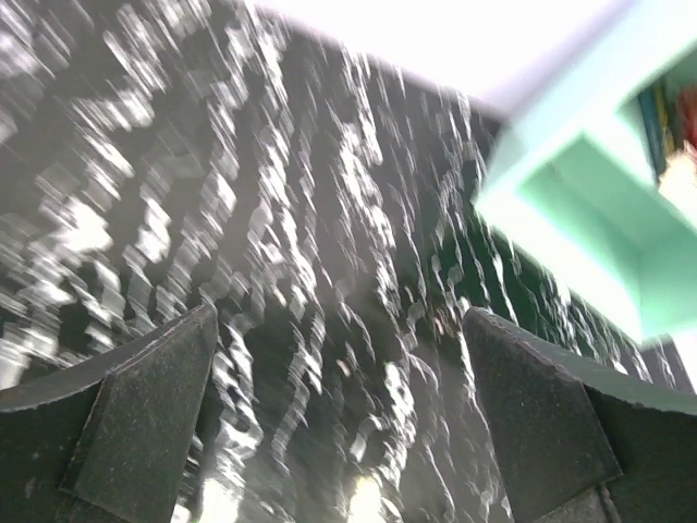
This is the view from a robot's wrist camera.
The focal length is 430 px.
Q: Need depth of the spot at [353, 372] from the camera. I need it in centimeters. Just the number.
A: 40.7
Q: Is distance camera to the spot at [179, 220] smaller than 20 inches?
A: yes
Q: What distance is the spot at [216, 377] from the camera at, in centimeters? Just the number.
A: 34.7
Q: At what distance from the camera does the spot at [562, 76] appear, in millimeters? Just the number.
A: 671
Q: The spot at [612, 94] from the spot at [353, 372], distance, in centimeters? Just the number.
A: 39.9
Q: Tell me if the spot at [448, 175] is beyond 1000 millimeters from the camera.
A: no
